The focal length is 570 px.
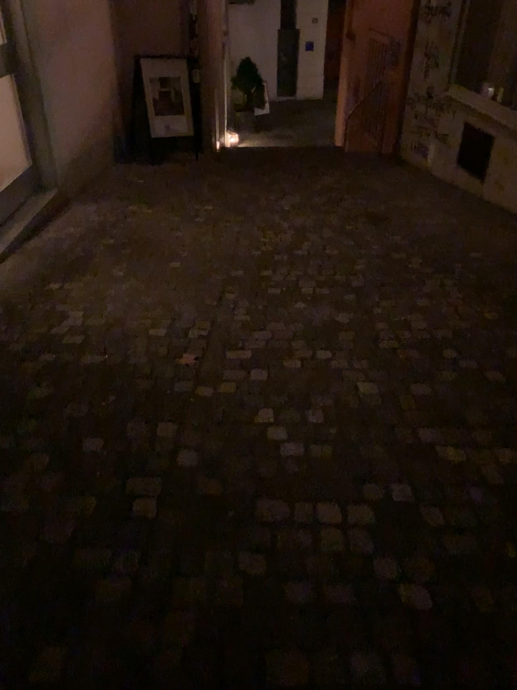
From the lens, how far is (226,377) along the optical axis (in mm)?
2490

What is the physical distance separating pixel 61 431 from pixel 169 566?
737 millimetres

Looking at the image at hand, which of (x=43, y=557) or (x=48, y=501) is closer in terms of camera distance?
(x=43, y=557)

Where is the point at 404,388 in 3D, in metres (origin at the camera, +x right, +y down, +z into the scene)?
(0.62, 0.21, 2.39)

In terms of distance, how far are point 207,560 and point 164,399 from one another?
2.80ft

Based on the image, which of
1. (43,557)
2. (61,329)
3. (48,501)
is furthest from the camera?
(61,329)

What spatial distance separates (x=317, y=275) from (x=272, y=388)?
1.40 meters

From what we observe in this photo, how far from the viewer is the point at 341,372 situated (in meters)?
2.52

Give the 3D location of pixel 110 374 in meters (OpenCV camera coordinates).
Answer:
(-0.64, 0.16, 2.48)

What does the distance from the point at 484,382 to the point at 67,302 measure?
222 centimetres

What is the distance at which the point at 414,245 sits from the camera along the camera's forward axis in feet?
13.5

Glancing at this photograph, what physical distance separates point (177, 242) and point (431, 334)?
2.08 meters

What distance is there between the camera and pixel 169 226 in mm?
4512

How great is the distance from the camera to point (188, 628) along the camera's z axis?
1.40 metres

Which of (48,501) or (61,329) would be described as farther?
(61,329)

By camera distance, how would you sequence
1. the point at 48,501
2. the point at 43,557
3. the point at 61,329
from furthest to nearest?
the point at 61,329, the point at 48,501, the point at 43,557

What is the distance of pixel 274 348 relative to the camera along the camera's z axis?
2.73 m

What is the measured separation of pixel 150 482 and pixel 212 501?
0.69ft

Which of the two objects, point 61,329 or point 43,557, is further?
point 61,329

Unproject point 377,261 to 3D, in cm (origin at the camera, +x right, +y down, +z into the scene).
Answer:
(81, -51, 384)

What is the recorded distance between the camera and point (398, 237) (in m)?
4.28

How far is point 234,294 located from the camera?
132 inches

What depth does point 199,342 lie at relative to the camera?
279 centimetres
